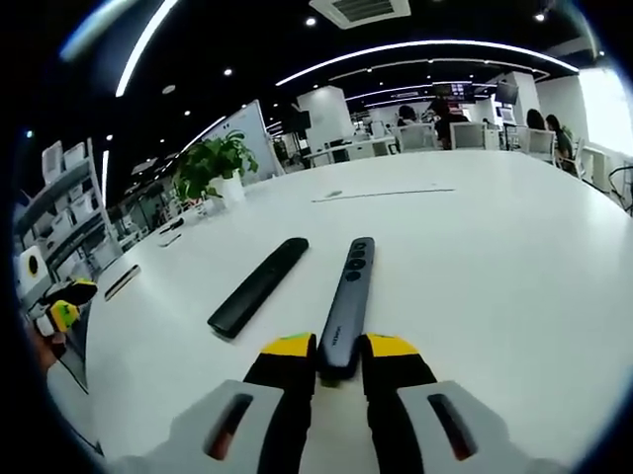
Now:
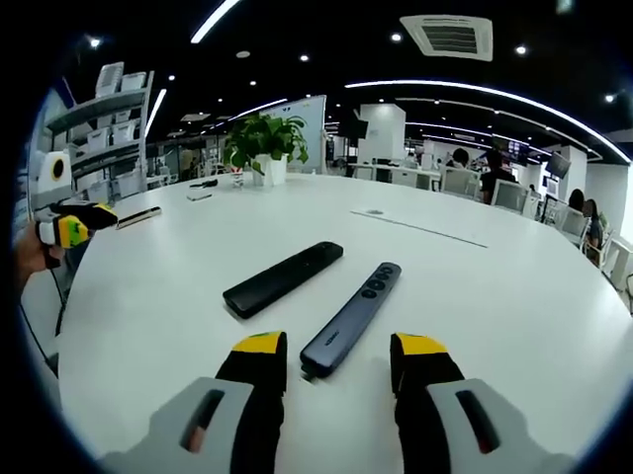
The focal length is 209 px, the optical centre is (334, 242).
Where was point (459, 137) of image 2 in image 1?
[402, 96]
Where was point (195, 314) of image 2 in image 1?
[191, 352]
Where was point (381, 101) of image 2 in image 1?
[315, 87]
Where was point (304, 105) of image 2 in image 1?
[240, 116]
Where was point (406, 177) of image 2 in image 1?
[361, 150]
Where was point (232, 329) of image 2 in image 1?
[226, 350]
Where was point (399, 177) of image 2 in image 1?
[355, 152]
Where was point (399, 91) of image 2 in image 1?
[329, 71]
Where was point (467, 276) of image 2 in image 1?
[442, 223]
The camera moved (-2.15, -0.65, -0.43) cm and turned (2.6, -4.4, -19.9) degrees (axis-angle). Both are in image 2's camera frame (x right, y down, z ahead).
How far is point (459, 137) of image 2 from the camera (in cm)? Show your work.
Same point in image 1: (402, 96)
Lens distortion: too large to triangulate
Depth: about 505.1 cm
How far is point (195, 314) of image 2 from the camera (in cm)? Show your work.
Same point in image 1: (191, 352)
Lens distortion: too large to triangulate
Depth: about 14.5 cm
